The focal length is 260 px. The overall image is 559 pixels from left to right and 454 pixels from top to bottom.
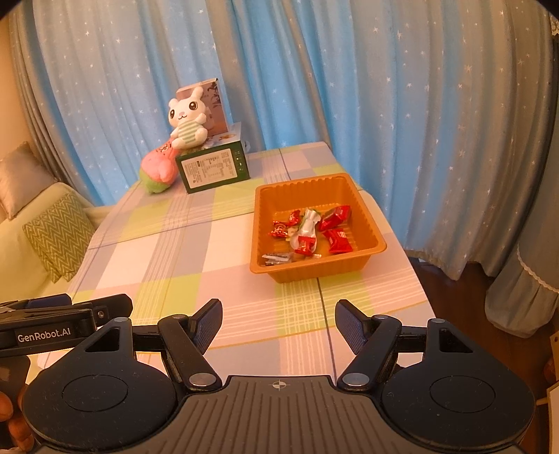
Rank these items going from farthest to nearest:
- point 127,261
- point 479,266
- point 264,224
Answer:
point 479,266 > point 127,261 > point 264,224

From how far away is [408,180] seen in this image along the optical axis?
3.416 feet

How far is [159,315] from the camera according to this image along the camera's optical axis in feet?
1.454

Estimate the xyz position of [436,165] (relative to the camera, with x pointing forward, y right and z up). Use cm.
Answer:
(95.4, 69.0, 33.3)

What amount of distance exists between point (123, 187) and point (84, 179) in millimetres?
342

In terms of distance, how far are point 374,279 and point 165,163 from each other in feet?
2.361

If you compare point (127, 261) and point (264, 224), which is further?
point (127, 261)

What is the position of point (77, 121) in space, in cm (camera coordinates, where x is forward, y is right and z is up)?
(106.3, -116.4, 69.7)

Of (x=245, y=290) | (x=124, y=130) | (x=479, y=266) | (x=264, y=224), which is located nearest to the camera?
(x=245, y=290)

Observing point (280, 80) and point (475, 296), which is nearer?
point (280, 80)

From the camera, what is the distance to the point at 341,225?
1.785ft

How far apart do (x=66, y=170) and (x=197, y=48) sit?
1.197 meters

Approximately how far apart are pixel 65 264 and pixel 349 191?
1.452 meters

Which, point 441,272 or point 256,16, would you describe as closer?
point 256,16

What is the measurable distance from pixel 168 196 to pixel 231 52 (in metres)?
0.556

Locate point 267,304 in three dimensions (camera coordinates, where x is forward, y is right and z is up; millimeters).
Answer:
(429, -17, -104)

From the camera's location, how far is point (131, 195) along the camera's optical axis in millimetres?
890

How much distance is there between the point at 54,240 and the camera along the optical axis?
103.7cm

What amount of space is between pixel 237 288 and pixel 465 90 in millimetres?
1062

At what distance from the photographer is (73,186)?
1.332m

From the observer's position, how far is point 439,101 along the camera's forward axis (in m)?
0.758

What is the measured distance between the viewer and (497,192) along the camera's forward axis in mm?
850

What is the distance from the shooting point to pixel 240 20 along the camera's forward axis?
68.3cm
